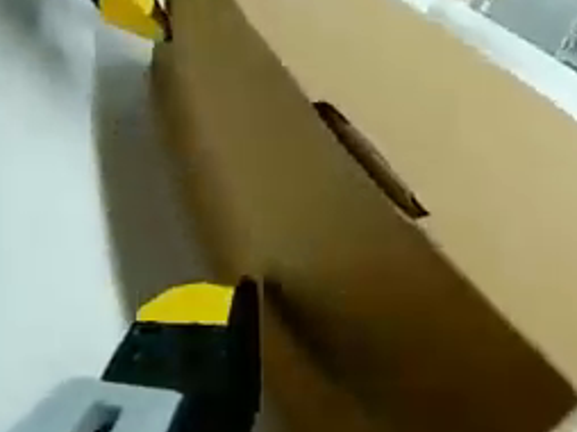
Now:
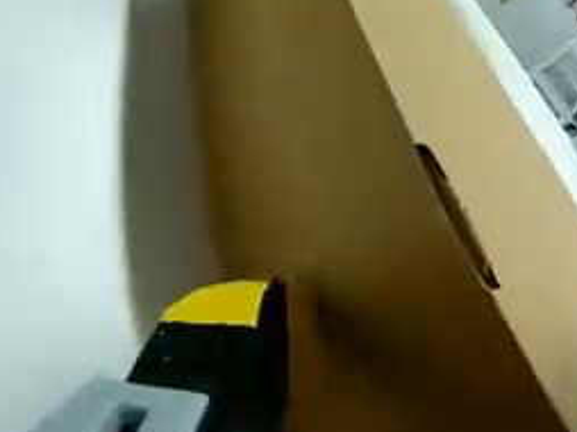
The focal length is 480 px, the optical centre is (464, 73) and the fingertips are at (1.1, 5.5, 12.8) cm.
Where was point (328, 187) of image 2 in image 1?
[275, 194]
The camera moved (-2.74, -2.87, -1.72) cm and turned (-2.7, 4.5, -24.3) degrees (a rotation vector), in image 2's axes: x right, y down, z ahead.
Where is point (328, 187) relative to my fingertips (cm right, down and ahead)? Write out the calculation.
In image 1: (275, 194)
Lens distortion: noticeable, but triangulation still works here
Corrected for the turn = (275, 194) rotated by (2.7, -4.5, 24.3) degrees = (203, 76)
Shift in x = 203 - 328 = -125 px
Pixels from centre = 203 - 464 = -261 px
Depth = (focal length * move right - pixels from centre * move ahead) / shift = (480 * (-2.74) - (-261) * (-1.72)) / (-125) = (-1315.2 - 448.92) / (-125) = -1764.12 / (-125) = 14.1 cm
Right of the camera: about -4.3 cm
Down from the camera: about 3.6 cm
From the fingertips = (right, down, depth) - fingertips = (-4.3, 3.6, 14.1) - (1.1, 5.5, 12.8) = (-5.4, -1.9, 1.3) cm
Between the fingers? no
